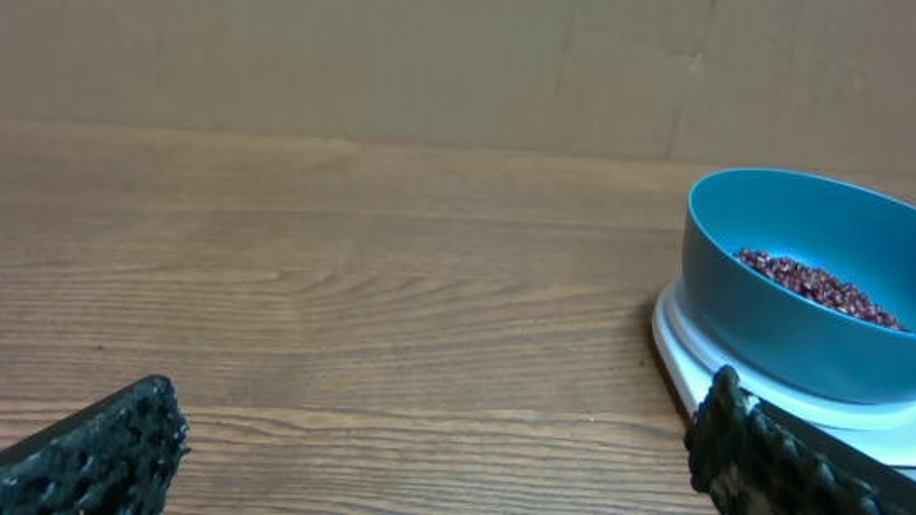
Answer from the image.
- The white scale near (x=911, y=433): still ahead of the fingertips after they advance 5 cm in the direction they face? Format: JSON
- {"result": true}
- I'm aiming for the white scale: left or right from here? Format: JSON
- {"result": "right"}
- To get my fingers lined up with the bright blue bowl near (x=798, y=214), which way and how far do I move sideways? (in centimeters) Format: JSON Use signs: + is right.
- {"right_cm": 24.2}
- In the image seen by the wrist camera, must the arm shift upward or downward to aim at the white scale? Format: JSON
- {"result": "down"}
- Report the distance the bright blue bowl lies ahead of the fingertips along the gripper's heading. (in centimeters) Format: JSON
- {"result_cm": 26.5}
